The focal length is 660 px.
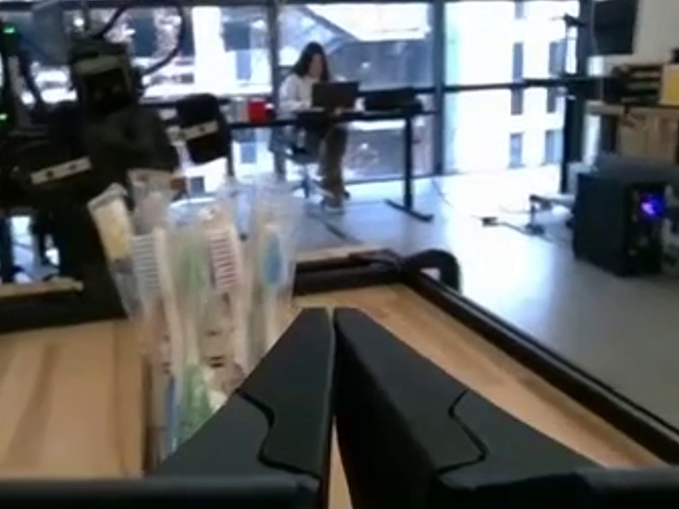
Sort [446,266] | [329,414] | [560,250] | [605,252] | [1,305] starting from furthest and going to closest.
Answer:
[560,250], [605,252], [446,266], [1,305], [329,414]

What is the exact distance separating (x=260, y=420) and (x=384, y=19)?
5004mm

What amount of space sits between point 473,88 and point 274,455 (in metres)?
5.251

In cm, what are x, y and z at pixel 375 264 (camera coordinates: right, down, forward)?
(4.4, 1.2, 83.2)

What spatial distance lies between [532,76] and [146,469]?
519.6 cm

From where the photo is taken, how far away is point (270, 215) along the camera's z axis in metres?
0.313

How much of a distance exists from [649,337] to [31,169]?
2556 millimetres

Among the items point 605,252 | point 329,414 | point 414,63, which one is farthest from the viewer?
point 414,63

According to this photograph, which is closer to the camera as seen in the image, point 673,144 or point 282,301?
point 282,301

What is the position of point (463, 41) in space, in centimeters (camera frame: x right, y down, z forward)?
(91.4, -158.9, 496.2)

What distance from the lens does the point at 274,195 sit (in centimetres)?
32.2

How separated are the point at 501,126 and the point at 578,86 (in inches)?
48.38

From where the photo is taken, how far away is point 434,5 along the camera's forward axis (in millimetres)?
4825

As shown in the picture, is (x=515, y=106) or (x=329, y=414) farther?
(x=515, y=106)

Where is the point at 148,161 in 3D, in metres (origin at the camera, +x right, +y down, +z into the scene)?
(-0.165, -0.080, 0.556)

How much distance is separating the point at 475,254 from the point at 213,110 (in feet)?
10.199

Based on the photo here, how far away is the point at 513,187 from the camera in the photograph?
192.82 inches

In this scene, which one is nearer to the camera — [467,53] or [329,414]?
[329,414]

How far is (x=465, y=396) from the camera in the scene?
0.077 metres

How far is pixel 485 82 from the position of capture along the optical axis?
5.080m

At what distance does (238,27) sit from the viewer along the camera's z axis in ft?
14.513

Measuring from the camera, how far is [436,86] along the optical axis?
16.325 ft

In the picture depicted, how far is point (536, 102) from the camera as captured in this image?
5.201 metres
